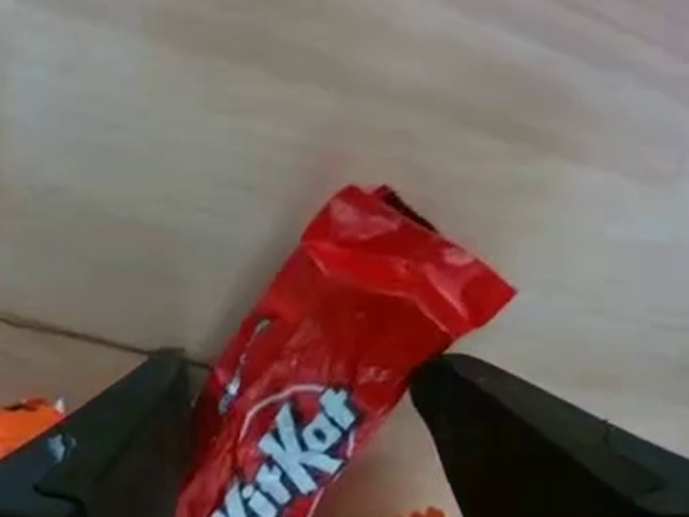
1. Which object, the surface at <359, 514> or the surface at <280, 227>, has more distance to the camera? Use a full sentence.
Checking the surface at <359, 514> against the surface at <280, 227>, the farther from the camera turns out to be the surface at <359, 514>.
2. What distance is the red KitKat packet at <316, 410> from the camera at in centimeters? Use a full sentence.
Looking through the camera, the red KitKat packet at <316, 410> is about 9.6 cm away.
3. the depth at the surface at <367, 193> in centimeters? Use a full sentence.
The surface at <367, 193> lies at roughly 9.4 cm from the camera.
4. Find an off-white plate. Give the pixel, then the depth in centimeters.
I'd need a view that shows the off-white plate, and this one doesn't.
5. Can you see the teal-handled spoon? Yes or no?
No.
